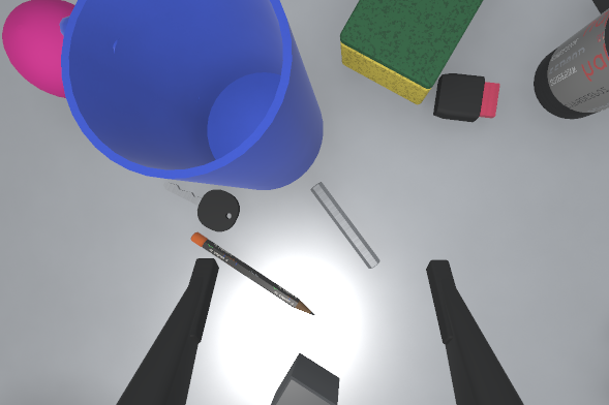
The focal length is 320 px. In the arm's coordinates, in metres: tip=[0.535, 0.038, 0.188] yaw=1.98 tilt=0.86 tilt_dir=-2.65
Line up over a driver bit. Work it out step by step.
Driver bit: pixel (345, 225)
Going straight down, the gripper lands at: (336, 236)
Gap right in the picture ≈ 0.006 m
Gap up in the picture ≈ 0.007 m
Picture right, in the arm's axes = (cos(yaw), sin(yaw)) = (cos(1.98), sin(1.98)) = (-0.398, 0.917)
Picture up, in the arm's axes = (-sin(yaw), cos(yaw)) = (-0.917, -0.398)
Move = gap right × picture right + gap up × picture up = 0.006 × (-0.398, 0.917) + 0.007 × (-0.917, -0.398) = (-0.009, 0.003) m
Goal = tip + move = (0.535, 0.038) + (-0.009, 0.003) = (0.526, 0.041) m
Length of the move = √((-0.009)² + 0.003²) = 0.009 m
Lined up to begin with (within 0.02 m)? 0.009 < 0.02, so yes
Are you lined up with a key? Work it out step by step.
Key: pixel (211, 207)
Going straight down, the gripper lands at: (336, 236)
Gap right in the picture ≈ -0.086 m
Gap up in the picture ≈ 0.019 m
Picture right, in the arm's axes = (cos(yaw), sin(yaw)) = (cos(1.98), sin(1.98)) = (-0.398, 0.917)
Picture up, in the arm's axes = (-sin(yaw), cos(yaw)) = (-0.917, -0.398)
Move = gap right × picture right + gap up × picture up = -0.086 × (-0.398, 0.917) + 0.019 × (-0.917, -0.398) = (0.017, -0.086) m
Goal = tip + move = (0.535, 0.038) + (0.017, -0.086) = (0.552, -0.048) m
Length of the move = √(0.017² + (-0.086)²) = 0.088 m
Lined up (within 0.02 m)? 0.088 ≥ 0.02, so no
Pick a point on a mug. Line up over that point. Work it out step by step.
Mug: pixel (190, 72)
Going straight down, the gripper lands at: (336, 236)
Gap right in the picture ≈ -0.080 m
Gap up in the picture ≈ 0.095 m
Picture right, in the arm's axes = (cos(yaw), sin(yaw)) = (cos(1.98), sin(1.98)) = (-0.398, 0.917)
Picture up, in the arm's axes = (-sin(yaw), cos(yaw)) = (-0.917, -0.398)
Move = gap right × picture right + gap up × picture up = -0.080 × (-0.398, 0.917) + 0.095 × (-0.917, -0.398) = (-0.055, -0.111) m
Goal = tip + move = (0.535, 0.038) + (-0.055, -0.111) = (0.480, -0.073) m
Length of the move = √((-0.055)² + (-0.111)²) = 0.124 m
Lined up to begin with (within 0.02 m)? 0.124 ≥ 0.02, so no
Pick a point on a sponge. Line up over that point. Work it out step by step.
Sponge: pixel (416, 17)
Going straight down, the gripper lands at: (336, 236)
Gap right in the picture ≈ 0.044 m
Gap up in the picture ≈ 0.125 m
Picture right, in the arm's axes = (cos(yaw), sin(yaw)) = (cos(1.98), sin(1.98)) = (-0.398, 0.917)
Picture up, in the arm's axes = (-sin(yaw), cos(yaw)) = (-0.917, -0.398)
Move = gap right × picture right + gap up × picture up = 0.044 × (-0.398, 0.917) + 0.125 × (-0.917, -0.398) = (-0.132, -0.009) m
Goal = tip + move = (0.535, 0.038) + (-0.132, -0.009) = (0.403, 0.029) m
Length of the move = √((-0.132)² + (-0.009)²) = 0.132 m
Lined up to begin with (within 0.02 m)? 0.132 ≥ 0.02, so no
